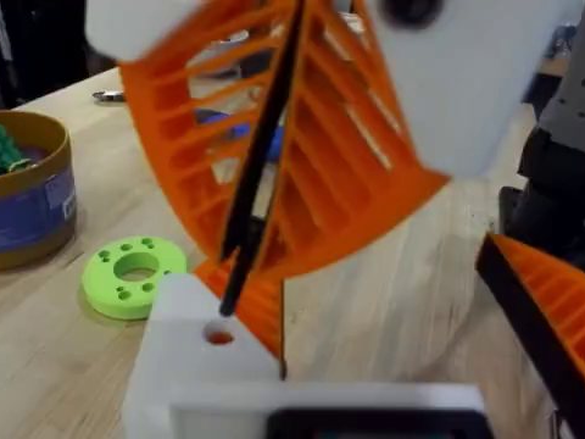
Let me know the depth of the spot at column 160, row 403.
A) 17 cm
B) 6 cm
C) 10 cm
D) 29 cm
C
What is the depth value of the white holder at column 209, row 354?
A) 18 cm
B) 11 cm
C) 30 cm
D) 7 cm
B
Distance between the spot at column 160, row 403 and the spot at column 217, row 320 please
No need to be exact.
2 cm.
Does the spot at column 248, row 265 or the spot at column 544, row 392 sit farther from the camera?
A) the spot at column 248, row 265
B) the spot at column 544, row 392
B
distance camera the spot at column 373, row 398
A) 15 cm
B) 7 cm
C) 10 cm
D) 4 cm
C
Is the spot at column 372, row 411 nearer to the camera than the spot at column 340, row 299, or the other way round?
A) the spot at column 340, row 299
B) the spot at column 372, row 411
B
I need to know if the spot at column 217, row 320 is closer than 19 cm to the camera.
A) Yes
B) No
A
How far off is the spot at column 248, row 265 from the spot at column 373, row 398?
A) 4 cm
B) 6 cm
B
